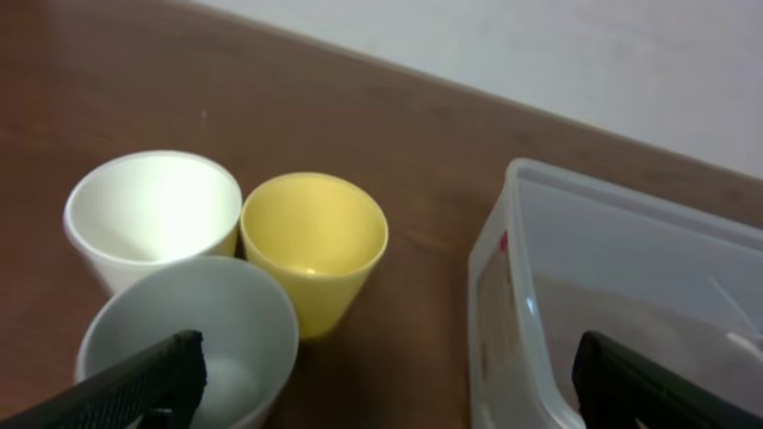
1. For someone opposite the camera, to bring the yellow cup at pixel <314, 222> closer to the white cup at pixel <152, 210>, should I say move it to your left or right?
right
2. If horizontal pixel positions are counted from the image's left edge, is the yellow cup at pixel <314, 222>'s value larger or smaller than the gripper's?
smaller
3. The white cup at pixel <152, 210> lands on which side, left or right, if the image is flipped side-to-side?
right
